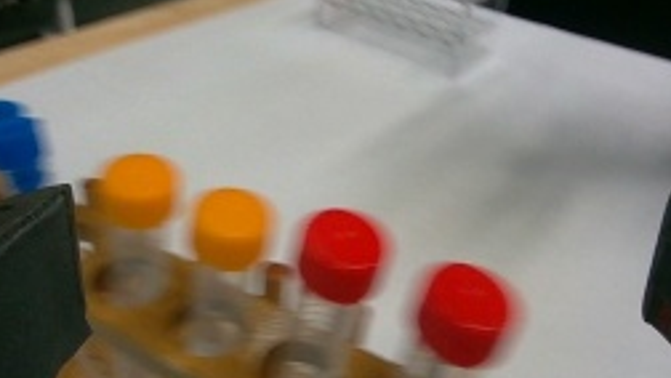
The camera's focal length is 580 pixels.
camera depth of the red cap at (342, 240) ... 12.6 centimetres
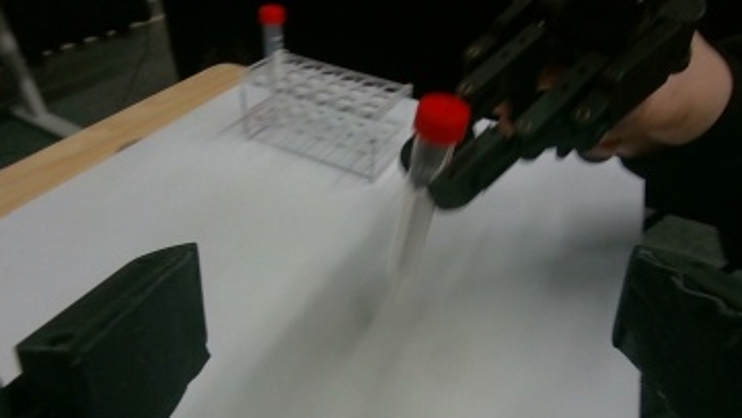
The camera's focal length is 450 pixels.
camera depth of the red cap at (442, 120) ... 17.1 centimetres
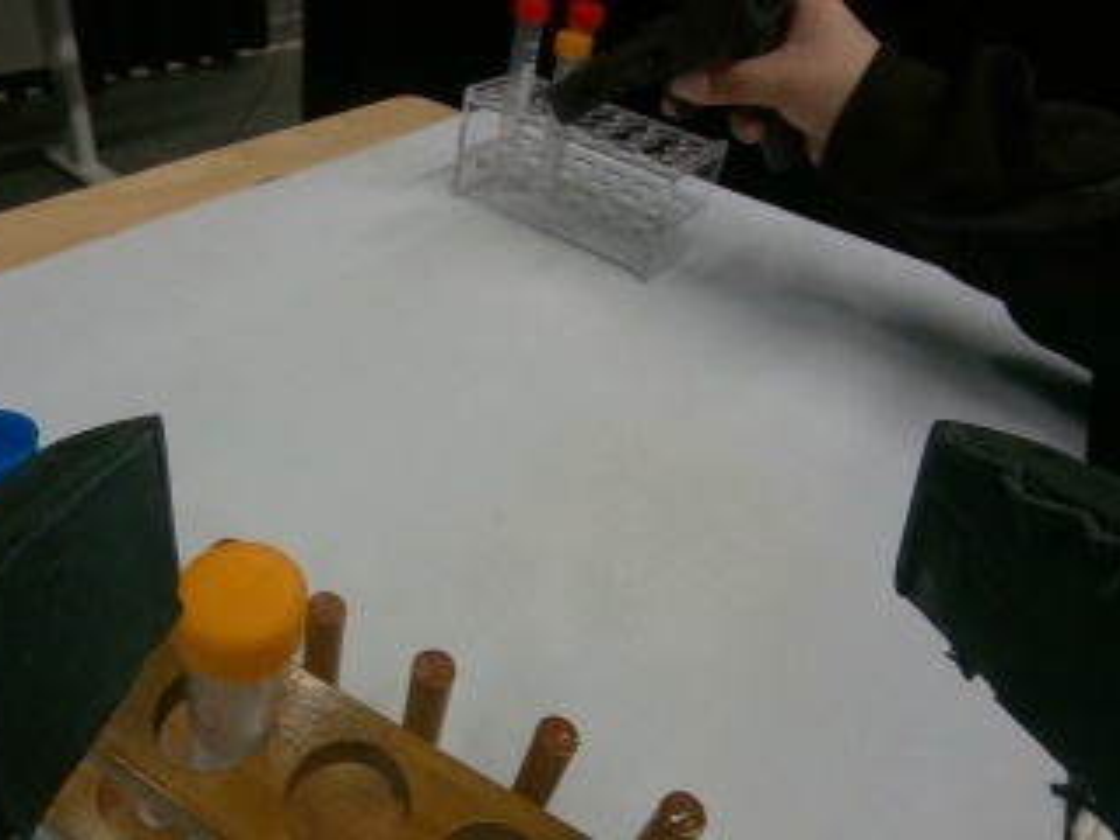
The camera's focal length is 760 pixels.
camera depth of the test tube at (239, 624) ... 11.9 centimetres
